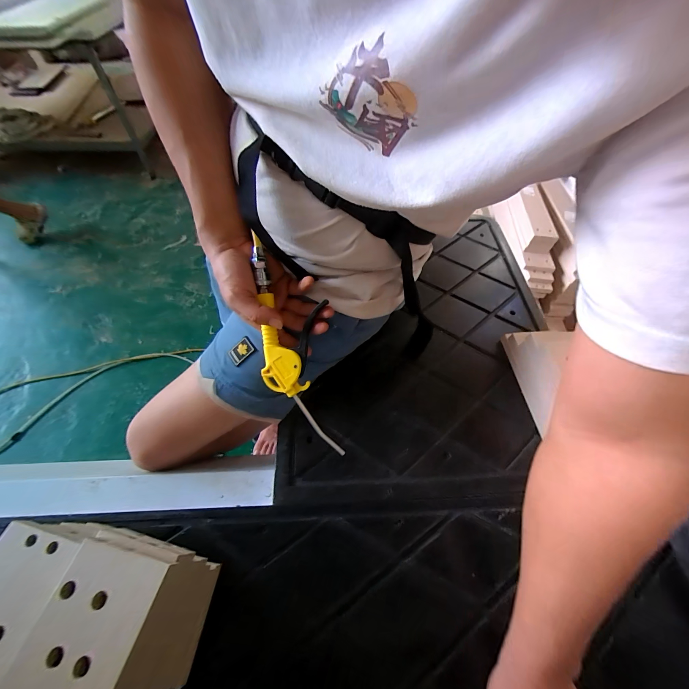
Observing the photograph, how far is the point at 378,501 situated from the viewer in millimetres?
398

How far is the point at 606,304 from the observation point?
0.169 meters

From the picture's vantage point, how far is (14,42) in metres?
1.487

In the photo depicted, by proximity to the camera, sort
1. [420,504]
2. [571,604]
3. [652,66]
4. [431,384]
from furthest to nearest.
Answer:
[431,384], [420,504], [571,604], [652,66]

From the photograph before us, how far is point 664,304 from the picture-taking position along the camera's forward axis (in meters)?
0.148

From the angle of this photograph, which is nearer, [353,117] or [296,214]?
[353,117]

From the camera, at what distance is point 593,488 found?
217 mm

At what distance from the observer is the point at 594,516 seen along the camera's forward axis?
22.0 cm

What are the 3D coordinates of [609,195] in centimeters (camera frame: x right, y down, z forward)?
(14.3, -8.1, 15.7)

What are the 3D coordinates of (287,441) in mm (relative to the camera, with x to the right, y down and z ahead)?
(-84, 144, 432)

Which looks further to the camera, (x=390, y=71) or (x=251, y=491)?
(x=251, y=491)

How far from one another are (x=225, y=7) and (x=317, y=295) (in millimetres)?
255

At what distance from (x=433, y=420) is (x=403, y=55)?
0.427 m

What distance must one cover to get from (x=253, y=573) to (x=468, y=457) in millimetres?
324

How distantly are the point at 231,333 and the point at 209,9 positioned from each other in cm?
32.2

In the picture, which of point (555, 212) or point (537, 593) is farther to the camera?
point (555, 212)

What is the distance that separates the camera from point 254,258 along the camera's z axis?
356 millimetres

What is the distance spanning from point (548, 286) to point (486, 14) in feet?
3.495

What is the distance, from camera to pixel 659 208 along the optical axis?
0.139 m

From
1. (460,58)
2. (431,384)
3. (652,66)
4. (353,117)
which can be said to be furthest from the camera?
(431,384)

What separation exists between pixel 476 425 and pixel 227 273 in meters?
0.421

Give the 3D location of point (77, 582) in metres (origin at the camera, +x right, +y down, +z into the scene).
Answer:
(-0.213, 0.190, 0.233)

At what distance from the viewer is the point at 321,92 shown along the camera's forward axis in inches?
8.00
